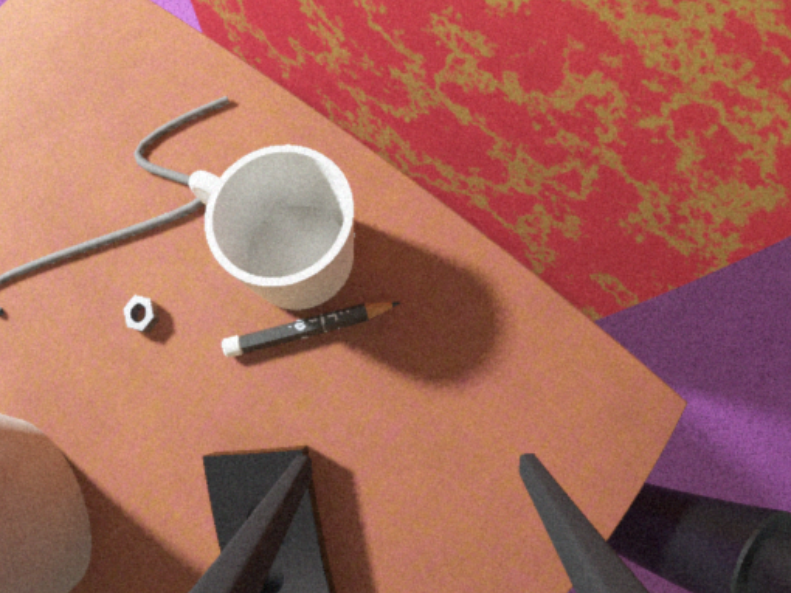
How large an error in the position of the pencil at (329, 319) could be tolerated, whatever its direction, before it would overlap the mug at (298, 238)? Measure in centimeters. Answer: 0.6 centimetres
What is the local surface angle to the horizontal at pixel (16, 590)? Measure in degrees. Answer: 85 deg
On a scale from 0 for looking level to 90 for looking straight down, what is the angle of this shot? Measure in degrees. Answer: 77 deg
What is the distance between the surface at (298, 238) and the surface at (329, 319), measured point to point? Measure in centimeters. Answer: 5.4 centimetres
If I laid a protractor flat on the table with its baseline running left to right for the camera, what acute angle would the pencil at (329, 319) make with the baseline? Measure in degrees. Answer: 16 deg
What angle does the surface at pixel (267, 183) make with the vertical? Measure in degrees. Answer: 2 deg
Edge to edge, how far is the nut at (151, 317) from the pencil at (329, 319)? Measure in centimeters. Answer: 4.7 centimetres
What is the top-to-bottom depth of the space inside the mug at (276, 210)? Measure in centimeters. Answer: 6.1 centimetres
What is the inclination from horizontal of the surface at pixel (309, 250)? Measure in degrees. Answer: 0 deg
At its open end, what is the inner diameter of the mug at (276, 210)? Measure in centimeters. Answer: 6.4 centimetres
